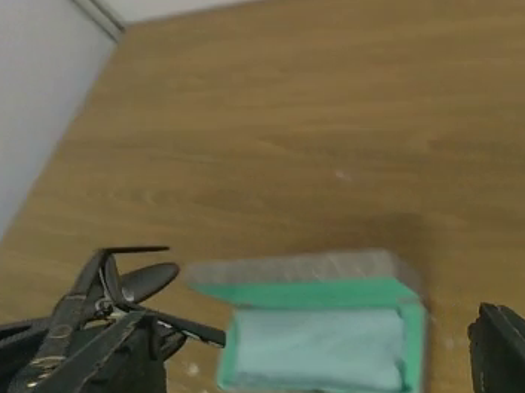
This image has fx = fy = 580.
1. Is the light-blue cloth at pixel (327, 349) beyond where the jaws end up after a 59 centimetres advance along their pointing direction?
no
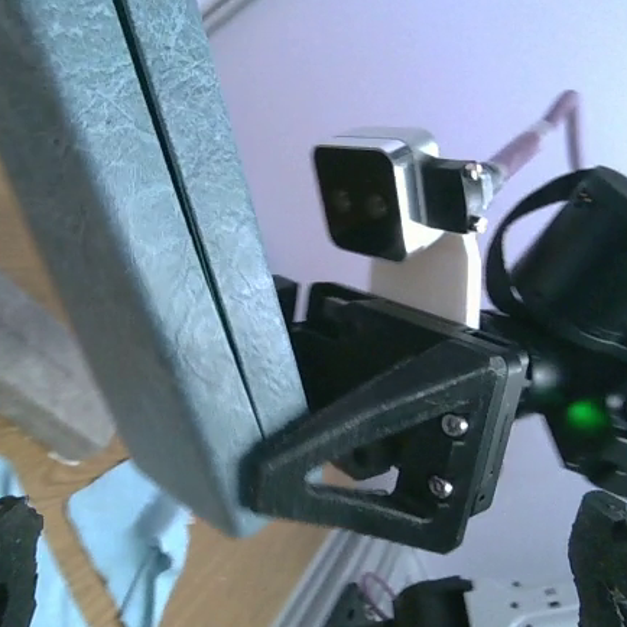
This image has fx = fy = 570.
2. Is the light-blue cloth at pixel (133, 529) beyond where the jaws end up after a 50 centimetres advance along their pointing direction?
no
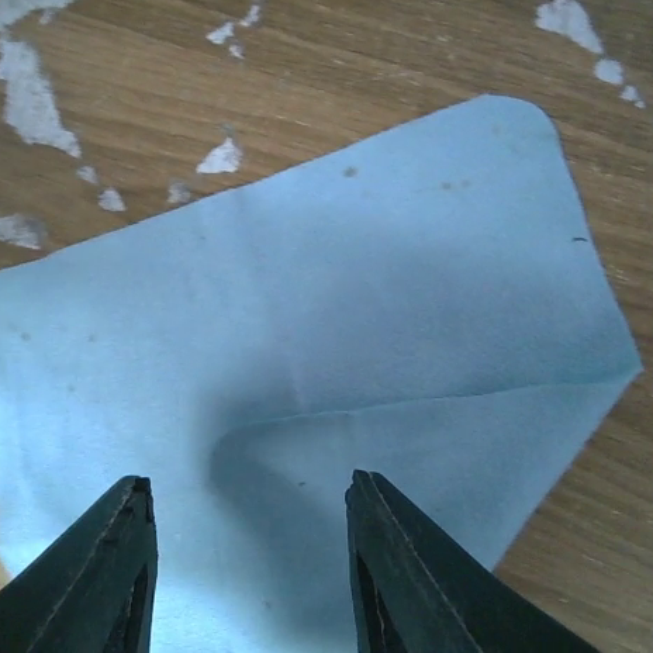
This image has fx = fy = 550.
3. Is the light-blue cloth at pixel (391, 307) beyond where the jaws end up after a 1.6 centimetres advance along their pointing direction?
yes
